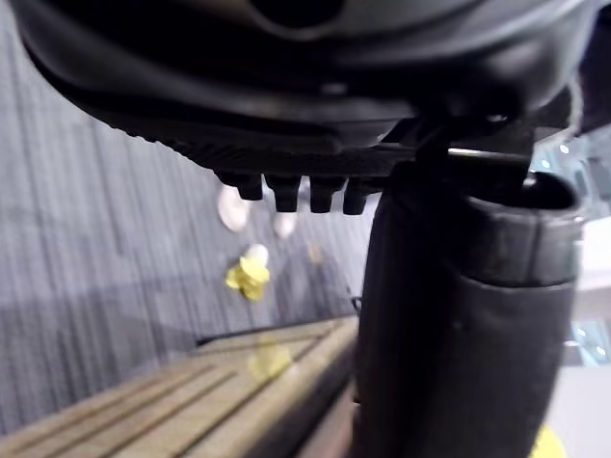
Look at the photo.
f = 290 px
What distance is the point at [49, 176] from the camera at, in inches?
27.4 inches
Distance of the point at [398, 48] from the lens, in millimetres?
40 millimetres
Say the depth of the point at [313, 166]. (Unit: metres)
0.087 metres
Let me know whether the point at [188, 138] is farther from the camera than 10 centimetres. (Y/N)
N
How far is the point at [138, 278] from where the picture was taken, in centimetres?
73.5 centimetres
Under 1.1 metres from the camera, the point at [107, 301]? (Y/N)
Y
